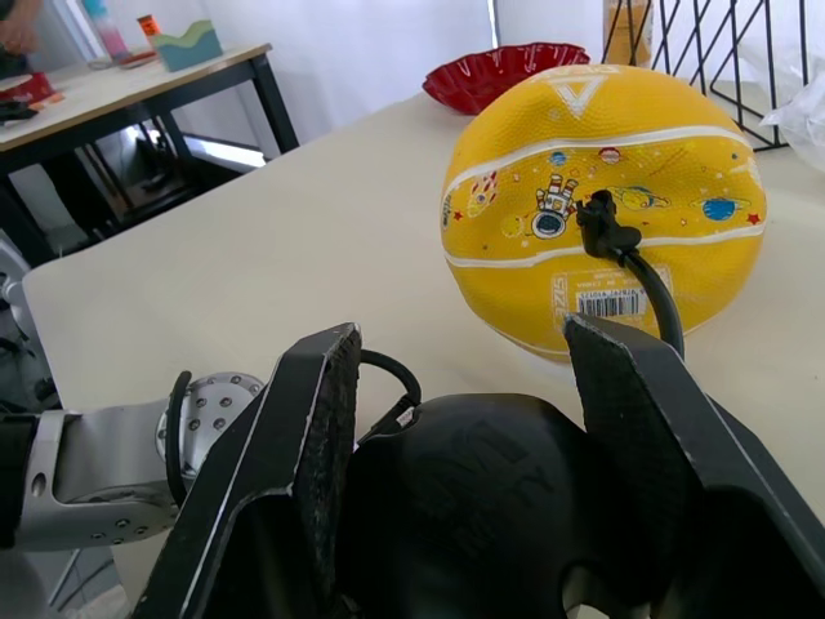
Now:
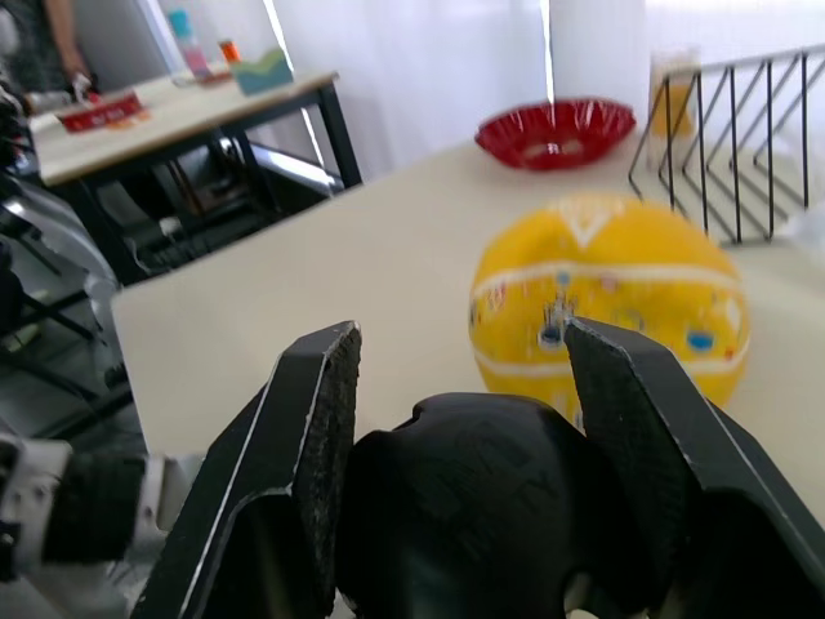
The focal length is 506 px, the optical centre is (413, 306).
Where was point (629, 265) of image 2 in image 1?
[633, 128]
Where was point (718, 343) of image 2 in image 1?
[740, 209]
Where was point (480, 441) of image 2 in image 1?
on the gripper
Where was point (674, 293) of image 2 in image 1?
[688, 156]
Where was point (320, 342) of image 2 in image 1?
on the gripper
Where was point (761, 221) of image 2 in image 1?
hidden
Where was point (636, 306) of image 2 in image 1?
[644, 176]
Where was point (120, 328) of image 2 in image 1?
[33, 308]
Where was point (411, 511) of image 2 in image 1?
on the gripper
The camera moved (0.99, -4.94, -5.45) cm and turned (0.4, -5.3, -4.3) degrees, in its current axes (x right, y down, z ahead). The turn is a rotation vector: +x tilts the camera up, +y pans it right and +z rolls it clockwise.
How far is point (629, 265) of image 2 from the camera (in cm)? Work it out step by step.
Same point in image 1: (633, 128)
Lens distortion: small
Without the rotation = (633, 128) rotated by (-0.4, 5.3, 4.3) degrees = (704, 143)
Shift in y = 143 − 265 = -122 px
Pixels from centre = 143 − 306 = -163 px
Depth = (focal length × move down − pixels from centre × move ahead) / shift = (506 × (-4.94) − (-163) × (-5.45)) / (-122) = (-2499.64 − 888.35) / (-122) = -3387.99 / (-122) = 27.8 cm
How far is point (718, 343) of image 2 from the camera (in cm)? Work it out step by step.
Same point in image 1: (740, 209)
Lens distortion: small
Without the rotation = (740, 209) rotated by (-0.4, 5.3, 4.3) degrees = (817, 234)
Shift in y = 234 − 343 = -109 px
Pixels from centre = 234 − 306 = -72 px
Depth = (focal length × move down − pixels from centre × move ahead) / shift = (506 × (-4.94) − (-72) × (-5.45)) / (-109) = (-2499.64 − 392.4) / (-109) = -2892.04 / (-109) = 26.5 cm
